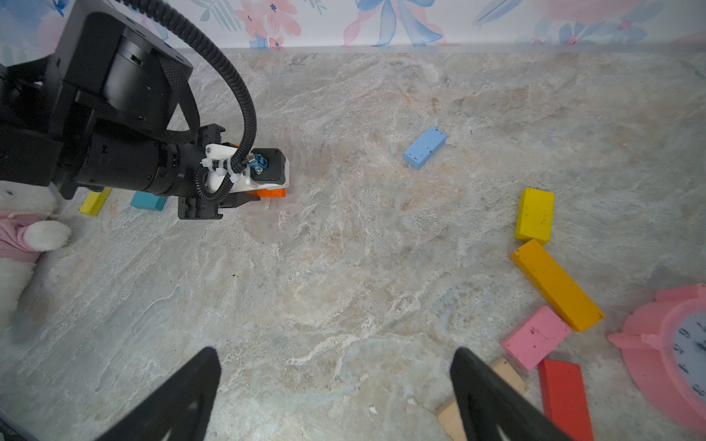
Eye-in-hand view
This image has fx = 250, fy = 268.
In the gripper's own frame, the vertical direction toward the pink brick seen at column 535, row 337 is down.
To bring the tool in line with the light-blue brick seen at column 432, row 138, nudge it right.
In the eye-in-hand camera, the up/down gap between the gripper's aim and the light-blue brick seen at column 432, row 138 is 2.5 centimeters up.
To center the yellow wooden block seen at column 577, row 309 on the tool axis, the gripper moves 24.9 centimeters to the right and 10.5 centimeters down.
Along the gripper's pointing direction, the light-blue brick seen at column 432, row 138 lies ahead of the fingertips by 31.8 centimeters.
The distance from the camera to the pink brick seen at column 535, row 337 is 25.7 centimeters.
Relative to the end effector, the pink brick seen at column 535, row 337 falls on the right.
